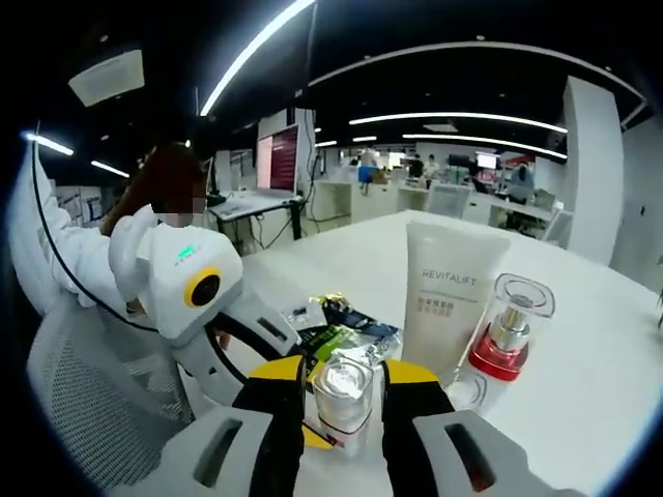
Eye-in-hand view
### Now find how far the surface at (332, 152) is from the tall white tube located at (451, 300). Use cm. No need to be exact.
I'd say 559 cm.

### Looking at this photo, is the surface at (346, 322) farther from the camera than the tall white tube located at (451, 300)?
Yes.

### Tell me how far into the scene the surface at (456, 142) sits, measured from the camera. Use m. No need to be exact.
Approximately 4.40 m.

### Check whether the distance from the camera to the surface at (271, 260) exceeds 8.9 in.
Yes.

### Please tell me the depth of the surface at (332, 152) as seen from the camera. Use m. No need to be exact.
Looks like 5.02 m.

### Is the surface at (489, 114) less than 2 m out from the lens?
No.

